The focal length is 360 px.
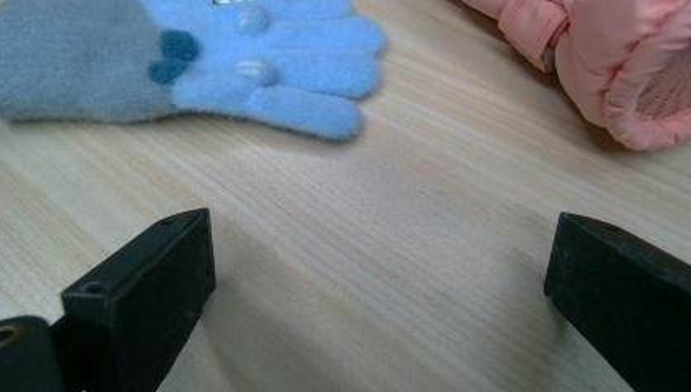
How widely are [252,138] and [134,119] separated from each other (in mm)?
41

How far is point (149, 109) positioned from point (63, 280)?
0.191ft

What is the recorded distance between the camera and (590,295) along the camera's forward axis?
74 mm

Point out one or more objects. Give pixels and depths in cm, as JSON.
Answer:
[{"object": "pink cuff", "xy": [622, 73], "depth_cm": 8.9}]

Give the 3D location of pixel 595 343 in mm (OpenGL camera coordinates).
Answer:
(52, -30, -74)

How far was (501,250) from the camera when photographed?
0.104 metres

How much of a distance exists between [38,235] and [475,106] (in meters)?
0.147

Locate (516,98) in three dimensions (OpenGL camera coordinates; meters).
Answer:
(0.062, 0.036, -0.131)

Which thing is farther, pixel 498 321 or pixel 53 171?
pixel 53 171

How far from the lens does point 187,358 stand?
9.1 centimetres

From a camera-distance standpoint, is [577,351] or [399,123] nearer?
[577,351]

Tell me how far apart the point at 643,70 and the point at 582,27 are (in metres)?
0.023

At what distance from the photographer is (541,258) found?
0.103 metres

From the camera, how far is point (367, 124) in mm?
125

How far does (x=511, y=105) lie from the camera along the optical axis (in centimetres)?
12.9

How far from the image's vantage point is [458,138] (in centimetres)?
12.3

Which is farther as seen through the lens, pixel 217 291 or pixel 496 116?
pixel 496 116

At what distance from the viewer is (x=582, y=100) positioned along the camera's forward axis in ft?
0.353
